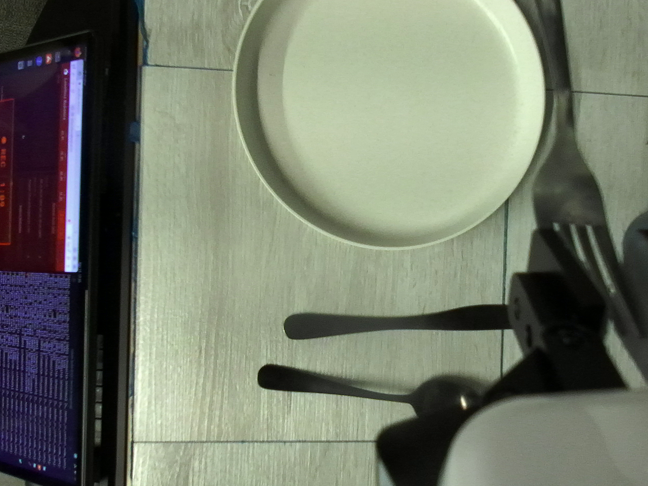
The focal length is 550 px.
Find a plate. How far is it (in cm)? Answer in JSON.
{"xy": [389, 90], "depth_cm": 45.7}
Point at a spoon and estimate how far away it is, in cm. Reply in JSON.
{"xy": [440, 394], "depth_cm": 46.4}
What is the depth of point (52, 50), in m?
0.439
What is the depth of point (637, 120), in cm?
48.1
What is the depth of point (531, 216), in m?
0.473
